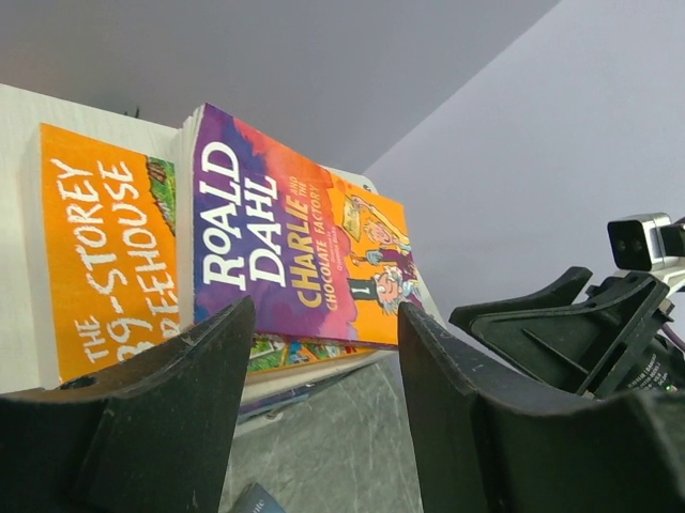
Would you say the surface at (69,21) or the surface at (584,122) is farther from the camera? The surface at (584,122), by depth.
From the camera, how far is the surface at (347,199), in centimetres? Looks like 32.0 centimetres.
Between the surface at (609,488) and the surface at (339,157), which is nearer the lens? Closer: the surface at (609,488)
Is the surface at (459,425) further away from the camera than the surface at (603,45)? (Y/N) N
